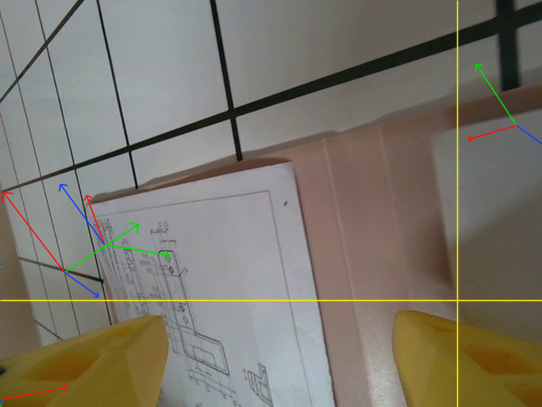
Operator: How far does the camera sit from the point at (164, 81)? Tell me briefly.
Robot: The camera is 173 mm from the point at (164, 81).
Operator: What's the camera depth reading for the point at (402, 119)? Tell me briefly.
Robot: Roughly 98 mm.
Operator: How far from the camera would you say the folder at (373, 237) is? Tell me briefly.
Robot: That's 112 mm.
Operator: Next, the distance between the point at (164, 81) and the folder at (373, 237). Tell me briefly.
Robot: Close to 132 mm.
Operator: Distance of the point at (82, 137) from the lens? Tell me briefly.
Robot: It's roughly 256 mm from the lens.
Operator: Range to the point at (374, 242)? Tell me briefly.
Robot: Roughly 112 mm from the viewpoint.
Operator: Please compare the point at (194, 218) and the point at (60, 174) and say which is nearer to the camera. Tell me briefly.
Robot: Closer: the point at (194, 218)
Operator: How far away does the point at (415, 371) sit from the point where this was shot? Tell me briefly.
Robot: 79 mm from the camera.
